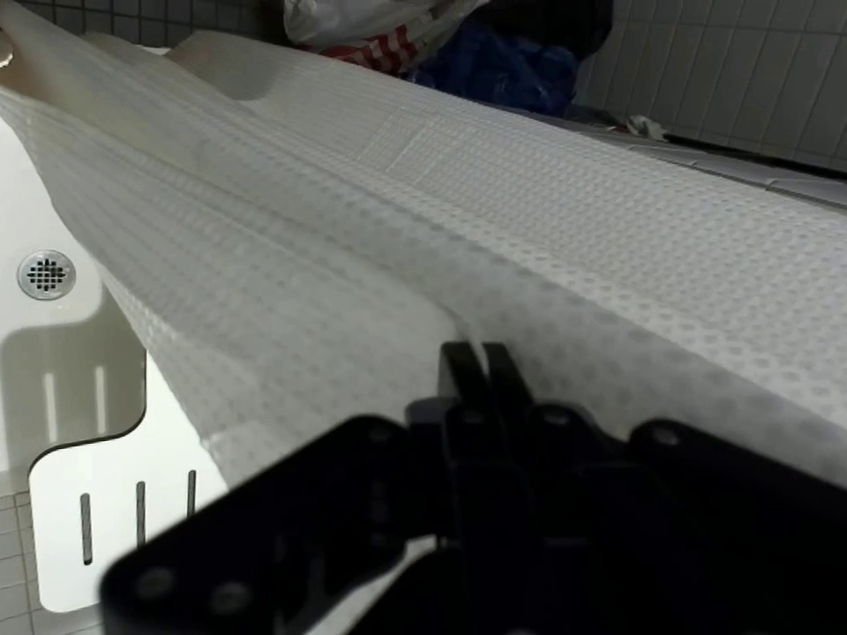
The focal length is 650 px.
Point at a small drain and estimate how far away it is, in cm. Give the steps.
Pixel: (48, 276)
Edges: (46, 250), (46, 300)
Size in the image = 300 − 250 = 50 px
Actual size ≈ 11.0 cm
Distance = focal length × actual size / size in the image = 650 × 11.0 / 50 = 143.0 cm
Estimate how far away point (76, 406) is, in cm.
154.4
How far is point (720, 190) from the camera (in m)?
0.43
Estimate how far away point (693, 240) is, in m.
0.40
